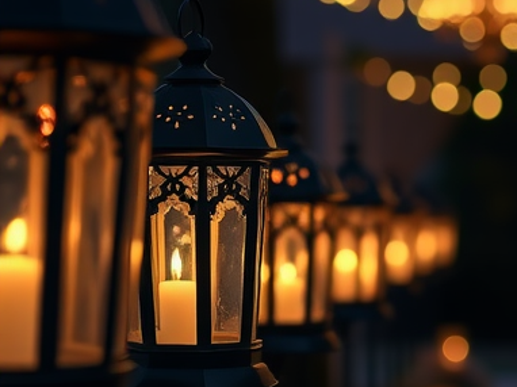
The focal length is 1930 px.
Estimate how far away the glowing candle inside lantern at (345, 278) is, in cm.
682.0
